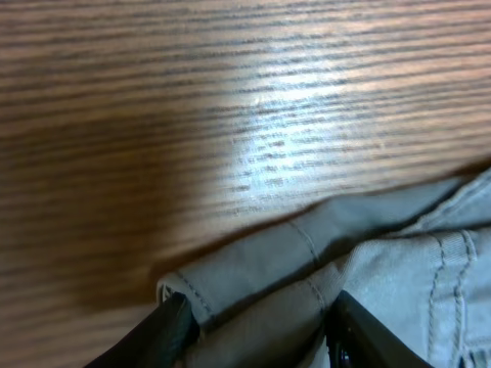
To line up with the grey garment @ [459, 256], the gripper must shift right.
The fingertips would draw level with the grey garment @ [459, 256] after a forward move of 1.8 cm.
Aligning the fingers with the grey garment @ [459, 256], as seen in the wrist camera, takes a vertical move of 0.2 cm up.
